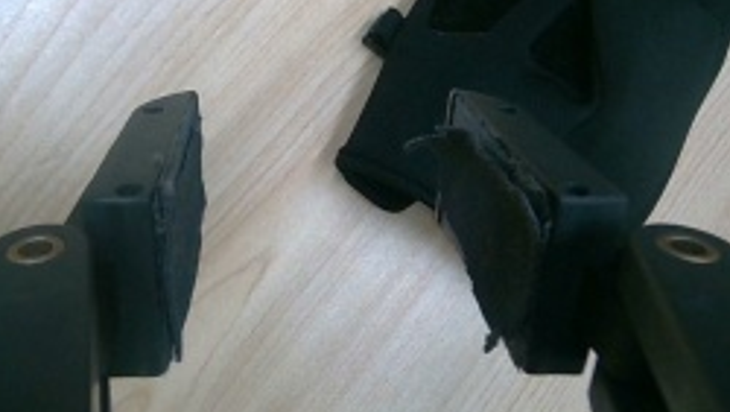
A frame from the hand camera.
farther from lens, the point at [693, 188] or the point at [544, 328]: point at [693, 188]
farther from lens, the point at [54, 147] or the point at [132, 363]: point at [54, 147]
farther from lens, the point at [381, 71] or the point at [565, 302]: point at [381, 71]
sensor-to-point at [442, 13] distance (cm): 18.4
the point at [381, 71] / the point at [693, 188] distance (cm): 11.3
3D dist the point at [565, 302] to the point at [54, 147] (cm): 14.1
